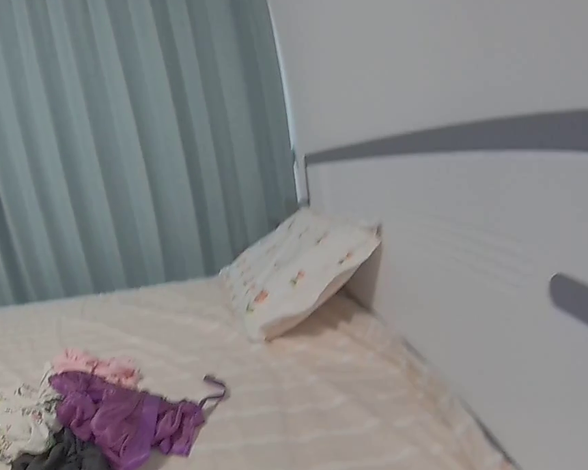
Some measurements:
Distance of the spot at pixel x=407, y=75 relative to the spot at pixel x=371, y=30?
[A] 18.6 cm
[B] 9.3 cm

A

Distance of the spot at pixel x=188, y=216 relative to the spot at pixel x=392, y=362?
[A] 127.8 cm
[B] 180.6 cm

A

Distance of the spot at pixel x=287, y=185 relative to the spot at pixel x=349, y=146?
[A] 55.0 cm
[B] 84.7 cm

B

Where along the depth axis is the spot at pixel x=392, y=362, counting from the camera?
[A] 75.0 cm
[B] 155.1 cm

A

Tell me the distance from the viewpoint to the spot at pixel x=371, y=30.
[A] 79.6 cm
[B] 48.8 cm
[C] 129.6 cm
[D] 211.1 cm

A

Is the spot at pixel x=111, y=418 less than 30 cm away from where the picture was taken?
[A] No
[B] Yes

A

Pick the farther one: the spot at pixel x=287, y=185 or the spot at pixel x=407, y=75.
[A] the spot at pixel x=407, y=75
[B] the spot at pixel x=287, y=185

B

